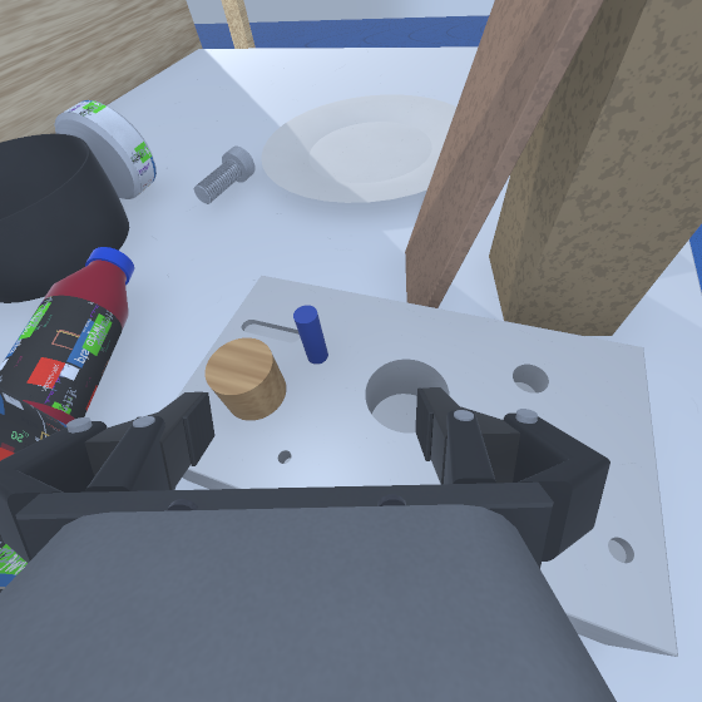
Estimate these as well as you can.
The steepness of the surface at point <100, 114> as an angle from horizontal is 31°.
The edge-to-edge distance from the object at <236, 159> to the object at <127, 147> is 0.061 meters.
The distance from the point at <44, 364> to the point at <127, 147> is 0.246 meters.
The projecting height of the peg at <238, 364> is 0.025 meters.
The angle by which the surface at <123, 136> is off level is 63°.
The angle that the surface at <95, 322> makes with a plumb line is 24°.
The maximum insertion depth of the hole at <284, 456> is 0.010 meters.
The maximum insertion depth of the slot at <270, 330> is 0.004 meters.
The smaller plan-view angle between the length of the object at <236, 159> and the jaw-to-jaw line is 62°.
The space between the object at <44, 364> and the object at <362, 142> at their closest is 0.151 meters.
